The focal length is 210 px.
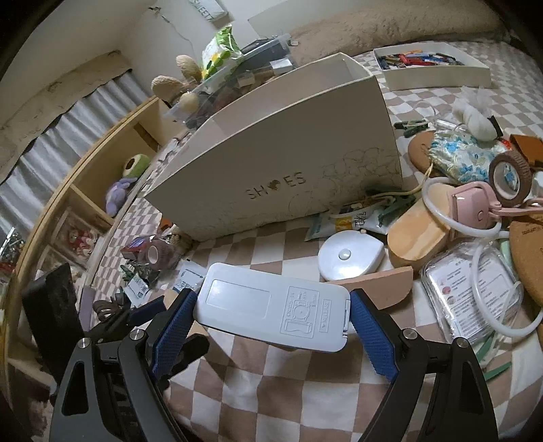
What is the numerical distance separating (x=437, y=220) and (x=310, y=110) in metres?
0.126

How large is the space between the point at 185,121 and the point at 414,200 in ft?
1.786

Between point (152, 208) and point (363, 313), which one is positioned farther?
point (152, 208)

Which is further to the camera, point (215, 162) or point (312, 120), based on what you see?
point (215, 162)

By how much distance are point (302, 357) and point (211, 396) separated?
0.101 meters

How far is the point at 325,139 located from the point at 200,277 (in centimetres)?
22.2

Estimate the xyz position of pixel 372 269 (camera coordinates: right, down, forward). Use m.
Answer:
(0.078, 0.028, 0.151)

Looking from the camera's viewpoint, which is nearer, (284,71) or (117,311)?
(117,311)

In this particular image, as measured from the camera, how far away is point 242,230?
271 mm

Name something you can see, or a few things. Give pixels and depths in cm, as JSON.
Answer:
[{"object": "white plastic cover", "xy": [271, 306], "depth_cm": 10.1}]

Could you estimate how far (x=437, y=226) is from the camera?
0.121 meters

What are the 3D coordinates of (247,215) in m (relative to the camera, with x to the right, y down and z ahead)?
(-0.030, -0.022, 0.243)

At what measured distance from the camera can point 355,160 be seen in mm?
158

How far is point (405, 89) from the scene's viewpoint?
29.1 cm

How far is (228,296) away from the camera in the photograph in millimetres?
104

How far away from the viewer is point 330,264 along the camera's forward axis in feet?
0.559

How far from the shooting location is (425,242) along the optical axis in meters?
0.122

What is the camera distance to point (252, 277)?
0.111 meters
